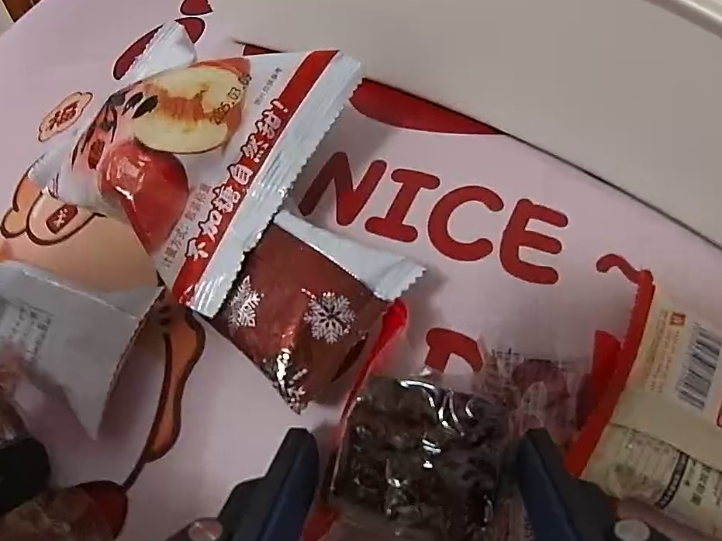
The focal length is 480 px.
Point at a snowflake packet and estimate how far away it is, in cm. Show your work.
Pixel: (309, 294)
Edges: (255, 365), (351, 240)
Size in pixels = √((351 − 255)² + (365 − 240)²) = 158 px
Real size ≈ 4.4 cm
Distance from the camera = focal length × real size / size in pixels = 480 × 4.4 / 158 = 13.4 cm
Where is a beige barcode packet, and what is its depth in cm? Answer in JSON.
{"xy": [701, 434], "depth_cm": 11.1}
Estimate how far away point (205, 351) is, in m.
0.136
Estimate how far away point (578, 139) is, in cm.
15.1
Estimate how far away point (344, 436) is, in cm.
11.2
